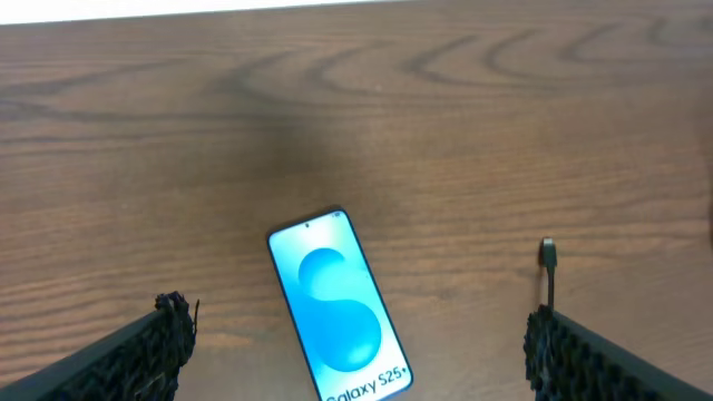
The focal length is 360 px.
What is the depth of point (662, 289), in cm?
34.5
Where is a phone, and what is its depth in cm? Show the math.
Location: (360, 368)
Edge pixels: (295, 326), (380, 295)
Size in the image = √((380 − 295)² + (326 − 295)²) = 90 px
True size ≈ 7.3 cm
Distance = focal length × true size ÷ size in the image = 360 × 7.3 ÷ 90 = 29.2 cm
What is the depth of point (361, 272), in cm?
30.8
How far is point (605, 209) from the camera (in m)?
0.369
